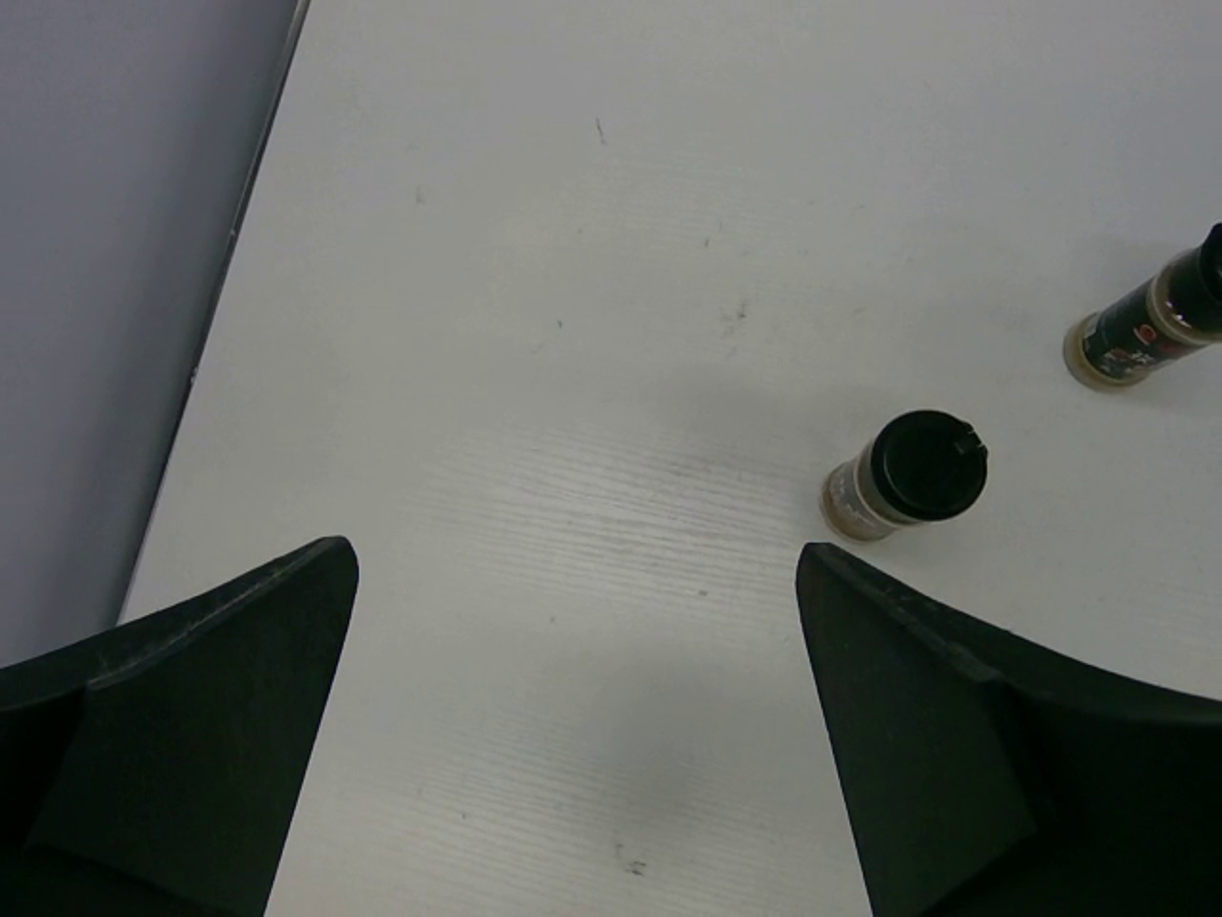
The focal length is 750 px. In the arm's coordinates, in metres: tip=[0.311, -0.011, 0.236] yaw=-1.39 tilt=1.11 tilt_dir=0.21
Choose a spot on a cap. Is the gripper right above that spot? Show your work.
Cap: pixel (927, 457)
Spot straight below the gripper: (619, 608)
Gap right in the image ≈ 0.114 m
Gap up in the image ≈ 0.048 m
Image right, in the arm's axes = (cos(yaw), sin(yaw)) = (cos(-1.39), sin(-1.39)) = (0.180, -0.984)
Image up, in the arm's axes = (-sin(yaw), cos(yaw)) = (0.984, 0.180)
Move = gap right * image right + gap up * image up = 0.114 * (0.180, -0.984) + 0.048 * (0.984, 0.180) = (0.068, -0.104) m
Goal = tip + move = (0.311, -0.011) + (0.068, -0.104) = (0.379, -0.115) m
Distance to move = sqrt(0.068^2 + (-0.104)^2) = 0.124 m
Lined up (within 0.02 m)? 0.124 >= 0.02, so no
